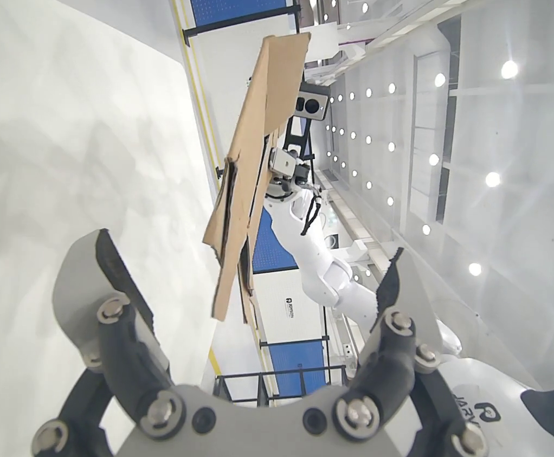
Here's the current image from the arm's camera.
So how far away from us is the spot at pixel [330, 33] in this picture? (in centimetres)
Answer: 475.5
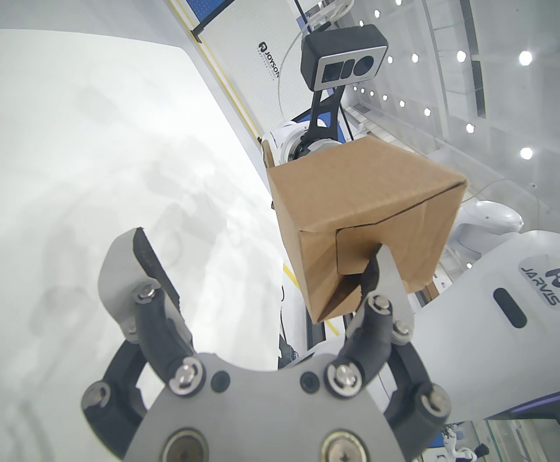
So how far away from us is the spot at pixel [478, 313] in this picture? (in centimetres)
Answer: 33.1
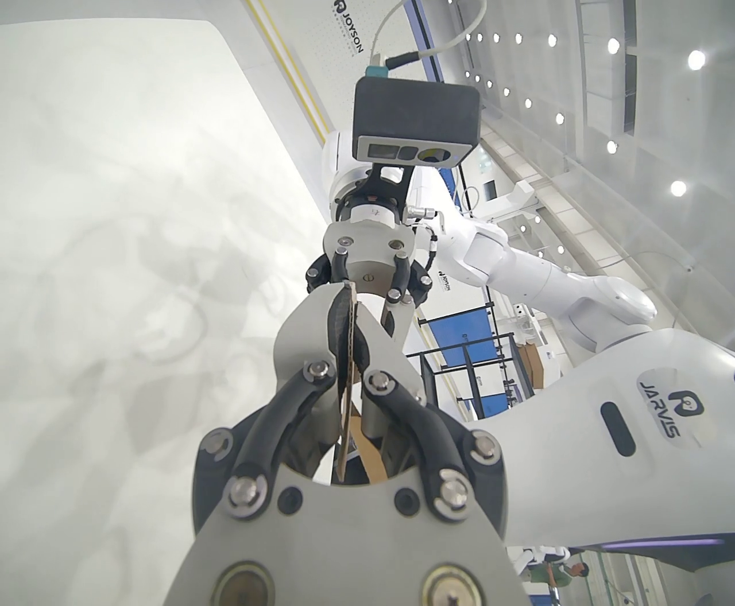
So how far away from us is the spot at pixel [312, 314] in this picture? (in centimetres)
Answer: 11.2
